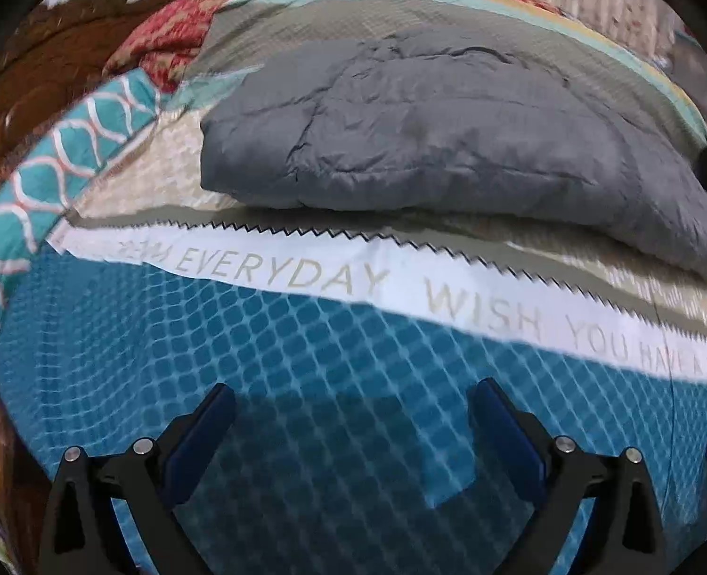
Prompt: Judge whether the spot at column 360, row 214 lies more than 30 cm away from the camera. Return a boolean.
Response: false

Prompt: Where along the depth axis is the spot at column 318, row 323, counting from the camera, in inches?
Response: about 5.3 in

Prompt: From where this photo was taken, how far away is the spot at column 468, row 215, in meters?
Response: about 0.168 m

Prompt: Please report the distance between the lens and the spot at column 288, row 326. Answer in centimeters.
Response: about 13.5 cm

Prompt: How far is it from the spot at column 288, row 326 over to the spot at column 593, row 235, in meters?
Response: about 0.221 m

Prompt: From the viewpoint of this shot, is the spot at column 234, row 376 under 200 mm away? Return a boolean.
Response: true

